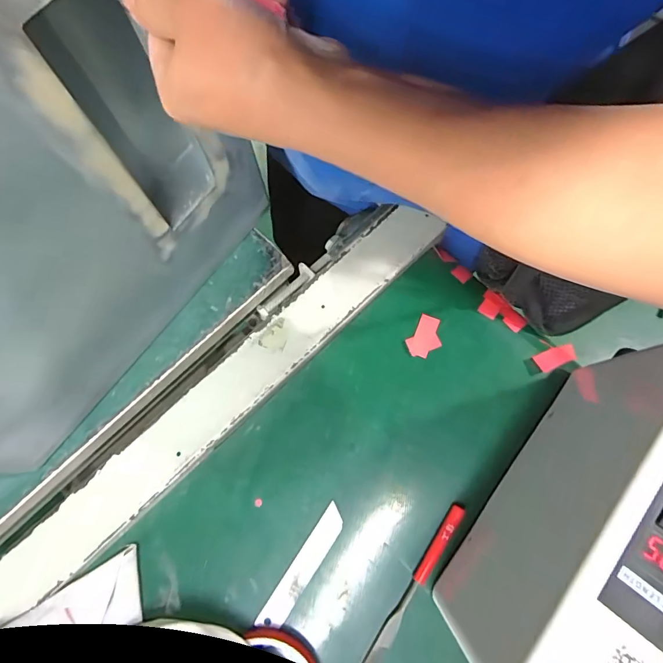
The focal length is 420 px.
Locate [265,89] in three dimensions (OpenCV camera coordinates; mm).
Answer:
(-24, -86, 150)

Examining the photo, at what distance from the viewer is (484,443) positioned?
330 mm

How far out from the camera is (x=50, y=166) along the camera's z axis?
0.209 metres

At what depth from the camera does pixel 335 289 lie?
0.366 m

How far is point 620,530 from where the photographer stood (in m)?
0.179

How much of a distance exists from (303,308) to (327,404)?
0.275ft

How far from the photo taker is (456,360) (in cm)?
34.9

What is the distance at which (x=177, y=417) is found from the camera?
1.107 ft

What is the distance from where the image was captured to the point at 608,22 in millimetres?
152

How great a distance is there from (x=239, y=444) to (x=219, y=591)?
0.339 ft

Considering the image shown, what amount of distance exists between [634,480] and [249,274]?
31.3 cm

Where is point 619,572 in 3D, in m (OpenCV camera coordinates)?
(0.121, 0.101, 0.176)

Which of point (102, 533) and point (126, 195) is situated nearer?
point (126, 195)

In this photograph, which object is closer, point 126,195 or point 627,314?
point 126,195

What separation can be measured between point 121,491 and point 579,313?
1.423ft

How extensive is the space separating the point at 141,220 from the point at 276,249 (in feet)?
0.453

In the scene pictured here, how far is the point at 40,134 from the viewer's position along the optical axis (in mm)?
198

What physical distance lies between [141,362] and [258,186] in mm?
184

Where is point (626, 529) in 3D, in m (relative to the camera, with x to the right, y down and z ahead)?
(0.126, 0.084, 0.179)

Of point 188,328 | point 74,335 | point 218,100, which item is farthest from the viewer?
point 188,328

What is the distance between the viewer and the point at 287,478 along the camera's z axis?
0.331 meters

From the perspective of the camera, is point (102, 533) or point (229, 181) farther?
point (102, 533)

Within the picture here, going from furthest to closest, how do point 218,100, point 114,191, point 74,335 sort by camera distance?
point 74,335 > point 114,191 > point 218,100
